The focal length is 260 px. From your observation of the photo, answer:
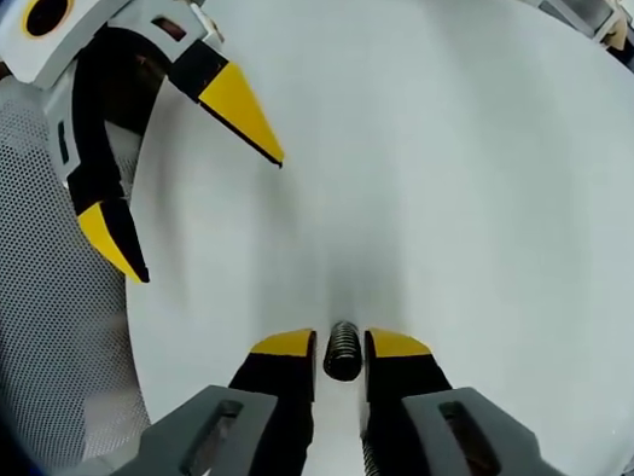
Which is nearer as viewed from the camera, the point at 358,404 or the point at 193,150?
the point at 358,404

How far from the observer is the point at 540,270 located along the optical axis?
0.13 metres

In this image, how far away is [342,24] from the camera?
18.1 cm

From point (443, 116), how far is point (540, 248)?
0.12 metres

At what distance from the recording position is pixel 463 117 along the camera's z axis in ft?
0.51

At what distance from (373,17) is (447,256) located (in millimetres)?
236

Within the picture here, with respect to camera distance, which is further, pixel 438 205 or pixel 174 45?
pixel 438 205

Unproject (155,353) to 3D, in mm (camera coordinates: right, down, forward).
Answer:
(-121, 87, 149)

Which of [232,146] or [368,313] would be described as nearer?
[368,313]

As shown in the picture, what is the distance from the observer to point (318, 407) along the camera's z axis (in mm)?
135

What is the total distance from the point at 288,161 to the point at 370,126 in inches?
2.39

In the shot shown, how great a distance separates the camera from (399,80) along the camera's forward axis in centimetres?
16.4

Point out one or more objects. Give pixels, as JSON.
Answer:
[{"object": "dark coil spring", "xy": [343, 352]}]

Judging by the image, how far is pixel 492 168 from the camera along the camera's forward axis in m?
0.15

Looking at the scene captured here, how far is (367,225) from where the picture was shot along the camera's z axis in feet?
0.49

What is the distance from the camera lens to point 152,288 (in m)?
0.16

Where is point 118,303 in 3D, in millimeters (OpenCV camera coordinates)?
(-178, 62, 174)
